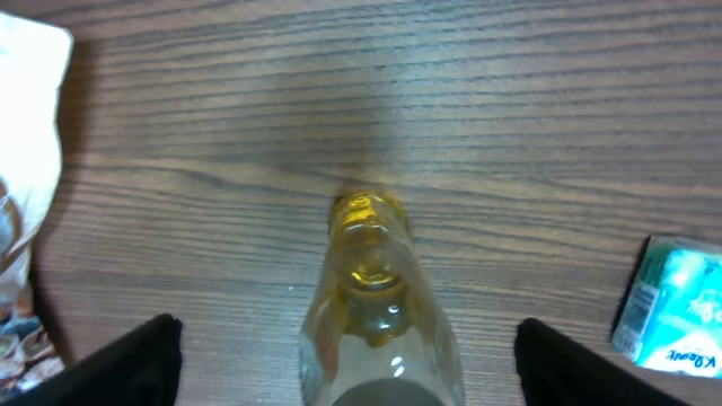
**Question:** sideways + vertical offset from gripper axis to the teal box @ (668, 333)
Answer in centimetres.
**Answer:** It's 17.5 centimetres right and 8.2 centimetres down.

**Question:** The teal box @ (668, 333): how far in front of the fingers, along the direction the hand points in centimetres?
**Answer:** Around 8.5 centimetres to go.

